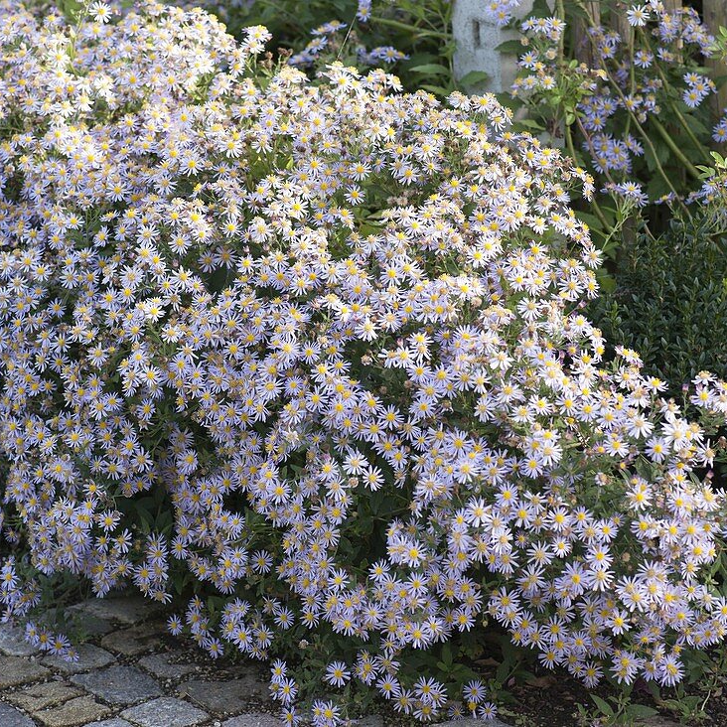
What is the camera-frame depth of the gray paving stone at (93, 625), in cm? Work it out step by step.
Edges: (72, 620), (115, 629)
Physical span across the view ≈ 12.3 cm
Span in pixels = √((115 - 72)² + (629 - 620)²) = 44 px
Focal length ≈ 1120 px
Depth = focal length · physical span / span in pixels = 1120 · 12.3 / 44 = 313.1 cm
